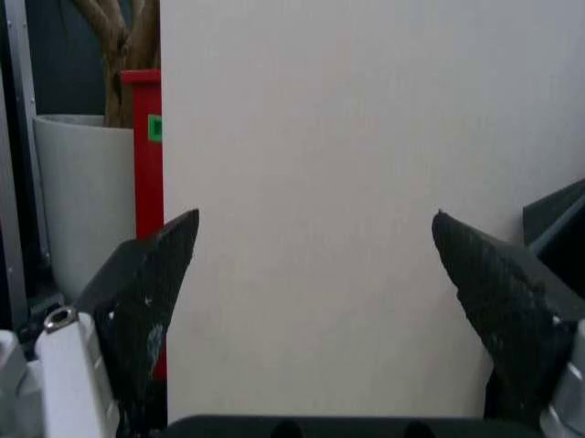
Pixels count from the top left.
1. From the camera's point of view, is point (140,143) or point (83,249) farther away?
point (83,249)
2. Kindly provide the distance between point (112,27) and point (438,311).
approx. 88.6 cm
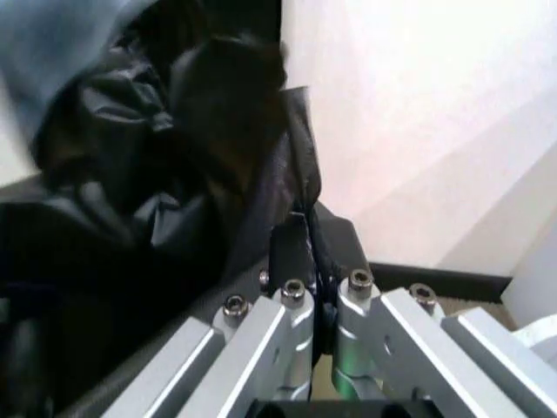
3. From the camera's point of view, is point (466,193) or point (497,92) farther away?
point (466,193)
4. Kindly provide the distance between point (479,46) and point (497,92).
approx. 5.8 cm
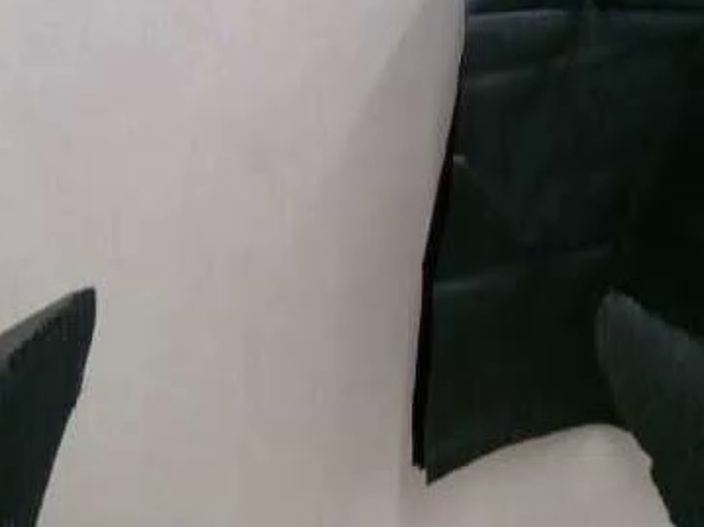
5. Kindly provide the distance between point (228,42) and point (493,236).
approx. 19.7 cm
